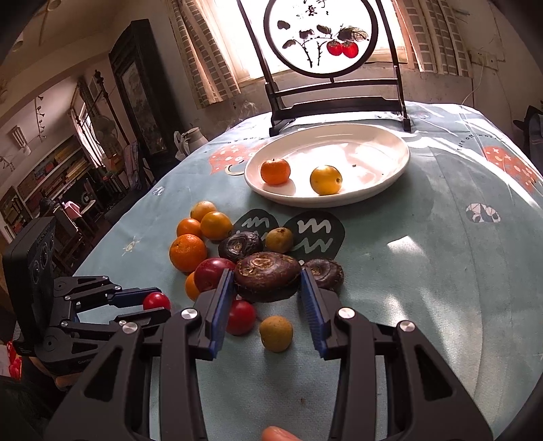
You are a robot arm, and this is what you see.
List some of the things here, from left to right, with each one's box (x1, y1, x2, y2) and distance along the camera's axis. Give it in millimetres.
- dark wooden cabinet: [109, 19, 185, 179]; 1110 mm
- small yellow fruit: [190, 201, 217, 222]; 283 mm
- small yellow fruit: [200, 211, 233, 241]; 249 mm
- white oval plate: [244, 123, 410, 208]; 289 mm
- small yellow fruit: [259, 316, 293, 352]; 133 mm
- small yellow fruit: [265, 227, 294, 253]; 206 mm
- small yellow fruit: [310, 165, 342, 195]; 228 mm

